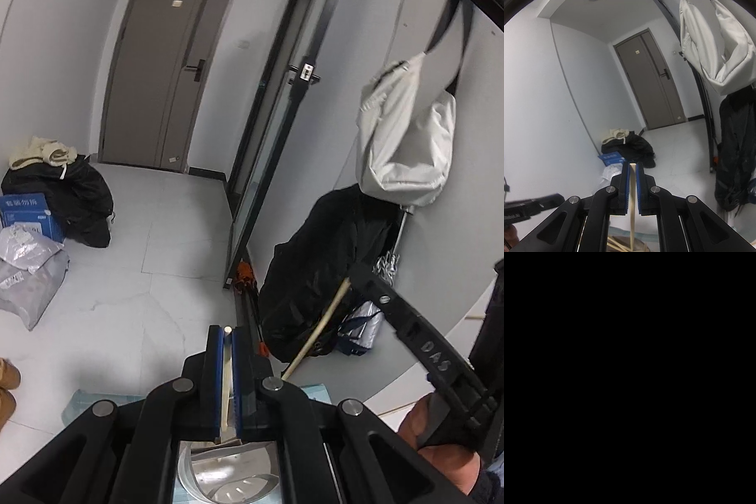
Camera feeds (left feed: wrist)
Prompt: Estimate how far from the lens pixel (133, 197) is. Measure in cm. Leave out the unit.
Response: 164.9

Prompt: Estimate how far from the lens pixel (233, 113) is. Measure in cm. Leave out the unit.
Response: 204.3

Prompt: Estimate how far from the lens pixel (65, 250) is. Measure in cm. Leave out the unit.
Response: 102.5

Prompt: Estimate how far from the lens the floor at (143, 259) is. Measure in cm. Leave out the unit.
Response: 118.9

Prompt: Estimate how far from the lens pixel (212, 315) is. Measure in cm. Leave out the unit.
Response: 105.1

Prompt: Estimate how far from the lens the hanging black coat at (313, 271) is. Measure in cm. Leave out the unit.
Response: 48.9

